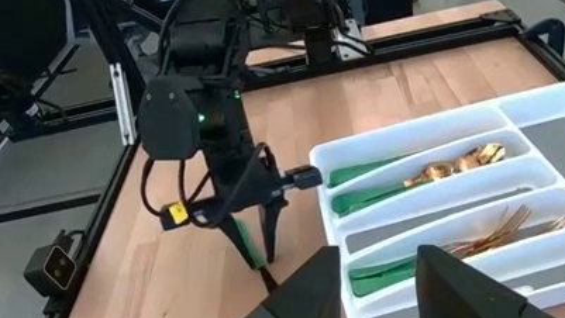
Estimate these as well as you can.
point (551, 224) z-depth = 46 cm
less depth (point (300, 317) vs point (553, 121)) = Point (300, 317)
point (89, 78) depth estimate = 347 cm
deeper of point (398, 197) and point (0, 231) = Point (0, 231)
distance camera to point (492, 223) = 47 cm
